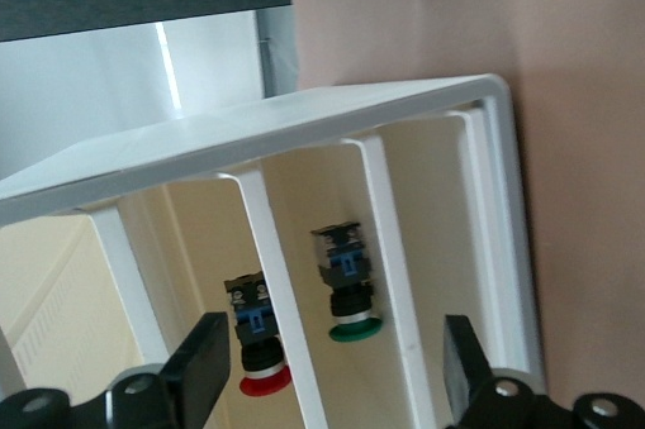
The camera is separated from the red-capped push button at (257, 343) by 34.2 centimetres.
The left/right gap between the gripper fingers and the red-capped push button at (257, 343) measures 6.5 centimetres left.
The remaining forward travel before the fingers are even with the green-capped button at (350, 289) is 17.1 centimetres.
